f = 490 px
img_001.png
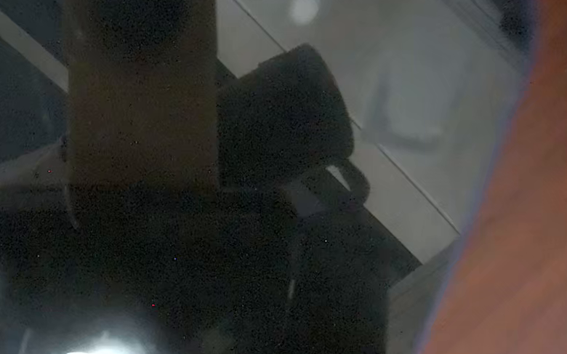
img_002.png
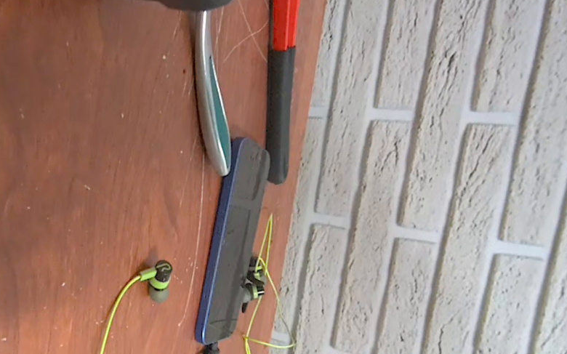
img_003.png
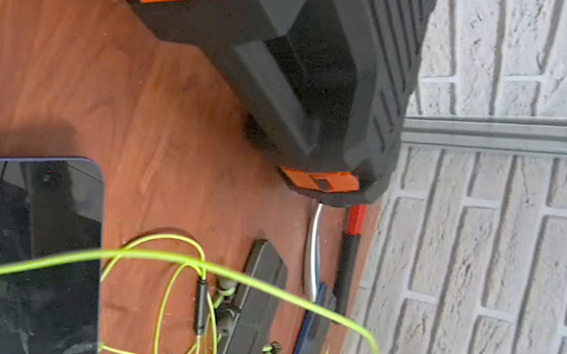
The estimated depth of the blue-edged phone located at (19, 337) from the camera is 16.9 cm.
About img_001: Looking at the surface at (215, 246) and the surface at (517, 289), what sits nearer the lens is the surface at (215, 246).
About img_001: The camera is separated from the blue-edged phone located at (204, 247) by 7.8 cm.
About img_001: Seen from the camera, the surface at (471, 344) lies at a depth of 10.1 cm.
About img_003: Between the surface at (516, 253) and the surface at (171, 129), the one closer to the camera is the surface at (171, 129).
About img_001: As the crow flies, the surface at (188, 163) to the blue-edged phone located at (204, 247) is 1.3 cm.
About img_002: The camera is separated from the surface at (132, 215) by 24.5 cm.
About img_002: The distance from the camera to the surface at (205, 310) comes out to 34.2 cm.
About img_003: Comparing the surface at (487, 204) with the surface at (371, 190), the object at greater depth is the surface at (487, 204).
